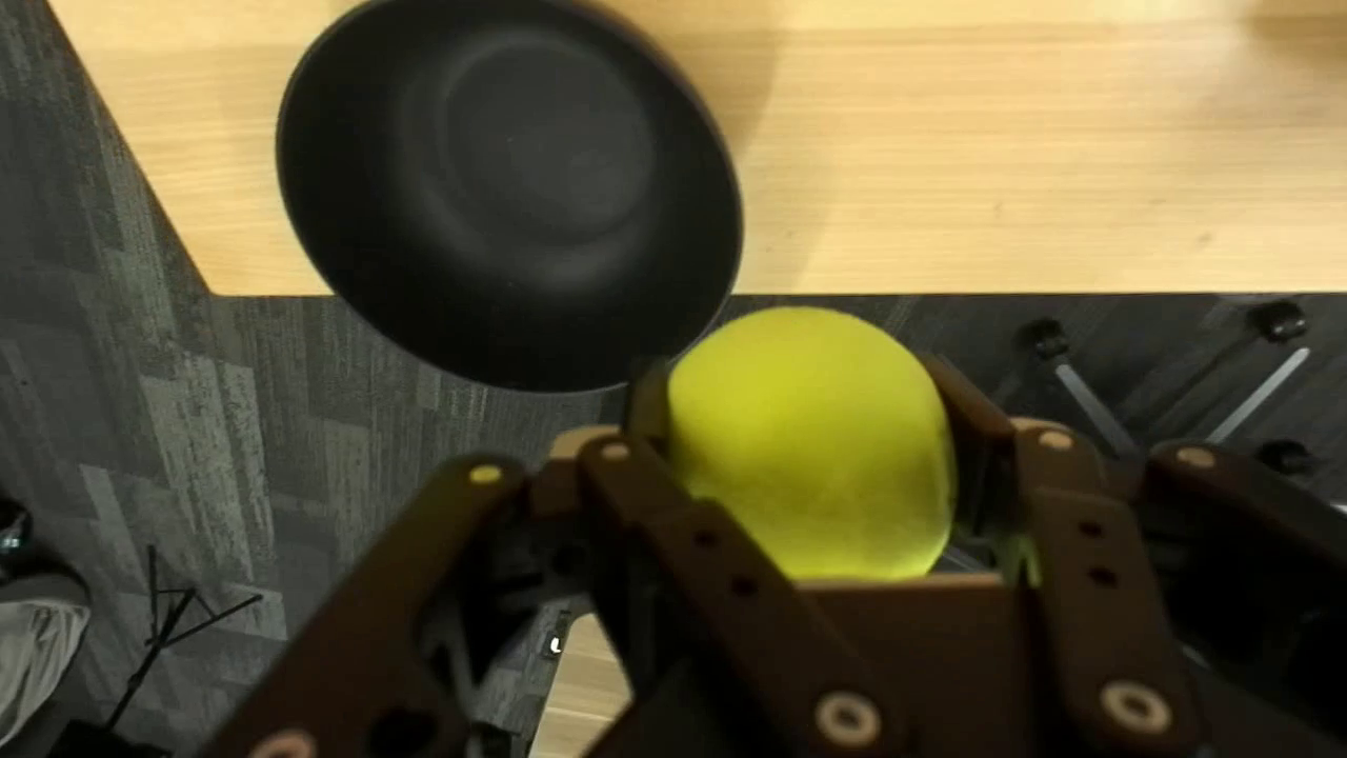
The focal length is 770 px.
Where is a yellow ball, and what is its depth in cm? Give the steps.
Position in the image: (806, 412)
Endpoints: (670, 443), (950, 443)
Apparent size = 950 − 670 = 280 px
Actual size ≈ 5.0 cm
Depth = focal length × actual size ÷ apparent size = 770 × 5.0 ÷ 280 = 13.8 cm
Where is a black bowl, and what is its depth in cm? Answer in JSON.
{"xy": [511, 191], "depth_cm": 34.8}
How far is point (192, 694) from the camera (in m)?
2.704
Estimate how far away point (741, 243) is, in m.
0.277
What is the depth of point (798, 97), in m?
0.310
